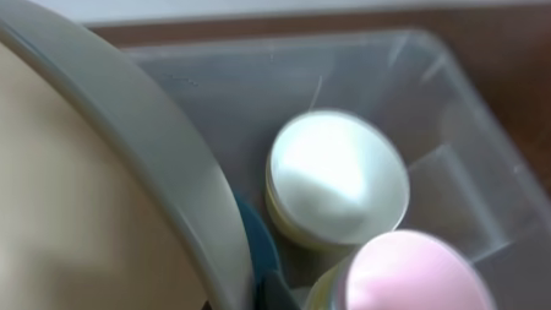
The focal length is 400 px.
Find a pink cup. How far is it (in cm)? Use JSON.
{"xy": [415, 308], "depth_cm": 23.0}
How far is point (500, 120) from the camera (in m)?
0.523
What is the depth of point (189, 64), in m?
0.274
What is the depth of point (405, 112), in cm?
36.7
